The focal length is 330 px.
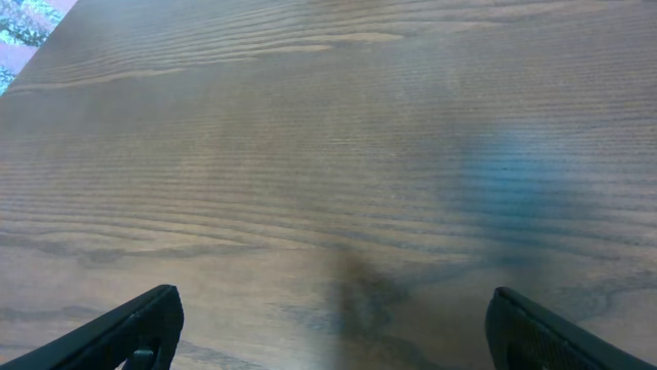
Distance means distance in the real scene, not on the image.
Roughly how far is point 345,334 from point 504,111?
0.553 ft

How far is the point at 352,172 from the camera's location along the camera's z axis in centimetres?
22.5

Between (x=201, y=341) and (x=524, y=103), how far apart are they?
0.818 ft

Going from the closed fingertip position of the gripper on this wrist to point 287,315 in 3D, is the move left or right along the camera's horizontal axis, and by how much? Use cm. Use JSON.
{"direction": "left", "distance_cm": 2.4}

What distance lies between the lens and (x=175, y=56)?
360mm

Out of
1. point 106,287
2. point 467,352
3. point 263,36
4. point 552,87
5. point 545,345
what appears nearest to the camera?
point 545,345

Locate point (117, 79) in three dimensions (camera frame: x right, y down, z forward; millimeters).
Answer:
(-240, -119, 371)

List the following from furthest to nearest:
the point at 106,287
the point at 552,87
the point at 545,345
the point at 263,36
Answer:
the point at 263,36, the point at 106,287, the point at 552,87, the point at 545,345

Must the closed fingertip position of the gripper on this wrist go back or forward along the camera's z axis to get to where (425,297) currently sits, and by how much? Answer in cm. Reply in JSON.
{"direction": "forward", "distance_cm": 8.0}

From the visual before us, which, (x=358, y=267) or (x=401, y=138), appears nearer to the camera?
(x=358, y=267)

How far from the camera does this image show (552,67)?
0.220 meters

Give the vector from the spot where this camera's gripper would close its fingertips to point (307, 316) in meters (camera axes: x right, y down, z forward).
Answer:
(-0.012, 0.040, 0.092)

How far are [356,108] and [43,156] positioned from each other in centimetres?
32.9

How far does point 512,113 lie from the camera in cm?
21.2

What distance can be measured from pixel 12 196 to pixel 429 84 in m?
0.398

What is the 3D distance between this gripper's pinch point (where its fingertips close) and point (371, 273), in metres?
0.098

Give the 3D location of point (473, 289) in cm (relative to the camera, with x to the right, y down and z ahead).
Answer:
(7.3, 5.3, 17.0)

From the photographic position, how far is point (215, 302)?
0.680 ft

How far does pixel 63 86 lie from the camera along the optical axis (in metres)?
0.401

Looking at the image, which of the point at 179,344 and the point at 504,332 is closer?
the point at 504,332

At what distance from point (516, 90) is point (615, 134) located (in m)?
0.060

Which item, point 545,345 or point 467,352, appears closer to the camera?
point 545,345

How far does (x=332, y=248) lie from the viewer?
203 millimetres

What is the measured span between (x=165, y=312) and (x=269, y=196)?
0.487ft

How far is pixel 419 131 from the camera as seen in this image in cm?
22.5

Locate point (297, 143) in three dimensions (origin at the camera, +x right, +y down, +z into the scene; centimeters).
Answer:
(-2.5, -3.2, 25.1)

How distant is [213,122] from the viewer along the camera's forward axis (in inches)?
11.37
